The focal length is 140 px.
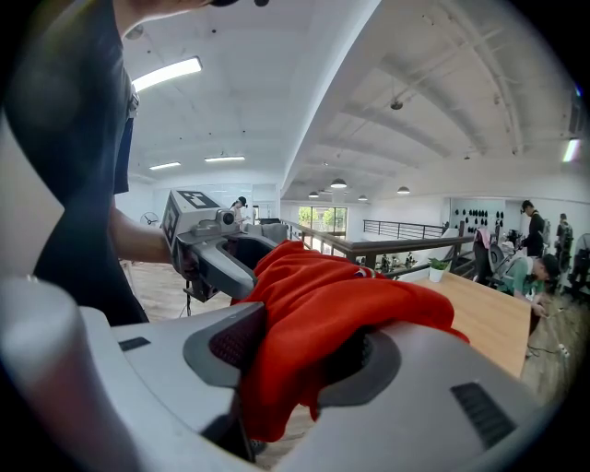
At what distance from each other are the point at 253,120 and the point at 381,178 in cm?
604.9

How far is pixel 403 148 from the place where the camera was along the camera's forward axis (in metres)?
3.587

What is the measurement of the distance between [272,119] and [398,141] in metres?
3.865

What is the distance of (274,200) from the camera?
5214mm

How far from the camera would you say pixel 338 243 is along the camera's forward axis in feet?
2.948

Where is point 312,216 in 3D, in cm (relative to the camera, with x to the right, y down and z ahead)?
(87.0, -88.6, 635.1)

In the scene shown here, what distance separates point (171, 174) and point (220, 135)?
9.081ft

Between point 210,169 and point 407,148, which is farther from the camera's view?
point 210,169

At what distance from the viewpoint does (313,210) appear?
6.296 meters

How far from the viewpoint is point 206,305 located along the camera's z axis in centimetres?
160.3

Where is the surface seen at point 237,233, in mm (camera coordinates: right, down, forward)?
(-91, -3, 214)

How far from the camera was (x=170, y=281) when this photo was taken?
6.946 ft

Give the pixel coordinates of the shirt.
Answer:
(340, 295)

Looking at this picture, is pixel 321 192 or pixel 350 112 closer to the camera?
pixel 350 112

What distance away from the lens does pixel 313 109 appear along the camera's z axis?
1.144m

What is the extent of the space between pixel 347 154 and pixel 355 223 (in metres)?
3.342

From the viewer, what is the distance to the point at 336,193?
6.140 metres

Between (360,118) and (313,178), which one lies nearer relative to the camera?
(360,118)
